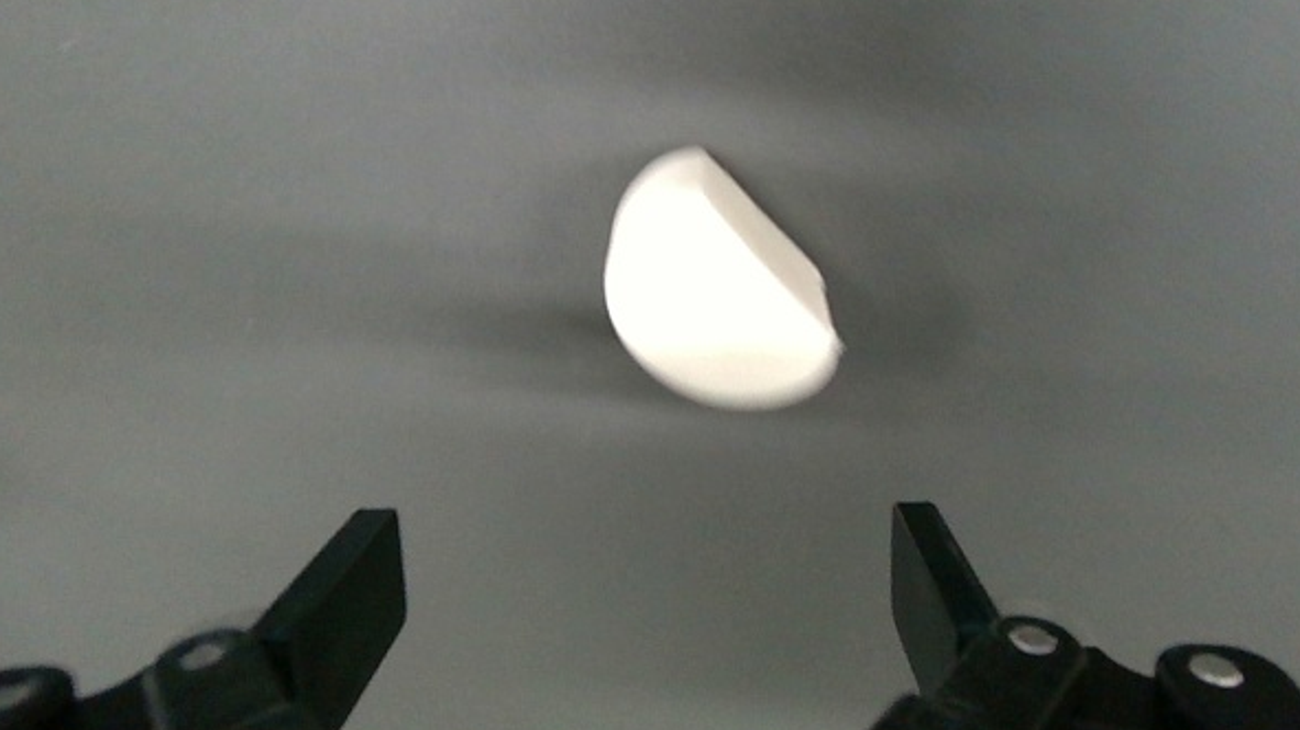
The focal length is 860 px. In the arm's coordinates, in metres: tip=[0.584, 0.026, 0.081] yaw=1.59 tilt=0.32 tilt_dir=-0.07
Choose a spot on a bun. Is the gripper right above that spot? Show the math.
Bun: at (720, 286)
Where the gripper would land: (676, 335)
Error right in the image: about 0.014 m
Error up in the image: about 0.031 m
Image right, in the arm's axes = (cos(yaw), sin(yaw)) = (cos(1.59), sin(1.59)) = (-0.019, 1.000)
Image up, in the arm's axes = (-sin(yaw), cos(yaw)) = (-1.000, -0.019)
Move = error right * image right + error up * image up = 0.014 * (-0.019, 1.000) + 0.031 * (-1.000, -0.019) = (-0.031, 0.013) m
Target = tip + move = (0.584, 0.026) + (-0.031, 0.013) = (0.553, 0.039) m
Length of the move = sqrt((-0.031)^2 + 0.013^2) = 0.034 m
Lined up (within 0.02 m)? 0.034 >= 0.02, so no
